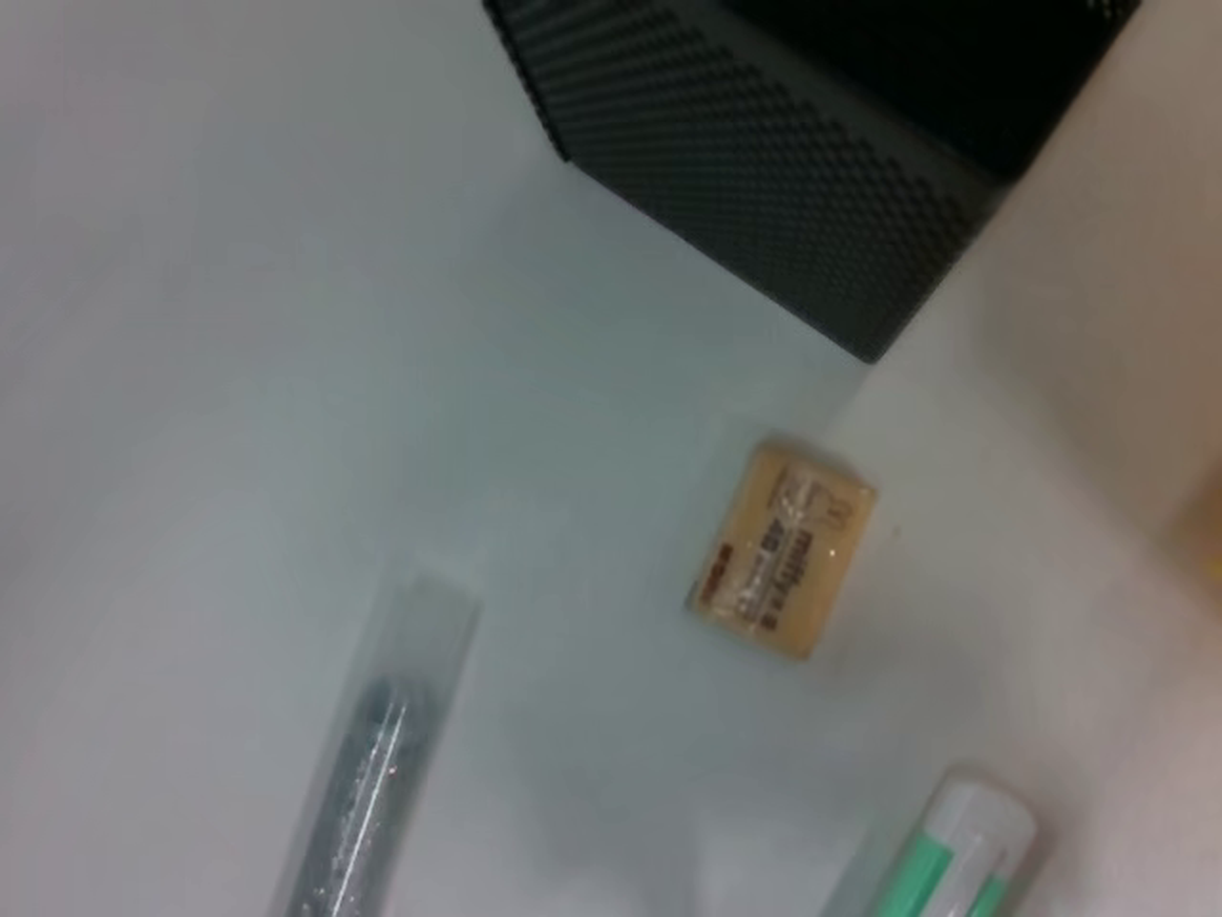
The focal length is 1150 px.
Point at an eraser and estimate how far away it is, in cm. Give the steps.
Position in the image: (783, 547)
Opposite edges: (722, 517), (844, 570)
Size in the image = √((844 - 722)² + (570 - 517)²) = 133 px
Actual size ≈ 2.2 cm
Depth = focal length · actual size / size in the image = 1150 · 2.2 / 133 = 19.0 cm
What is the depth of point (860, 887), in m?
0.199
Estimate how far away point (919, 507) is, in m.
0.203
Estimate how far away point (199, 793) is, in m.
0.212
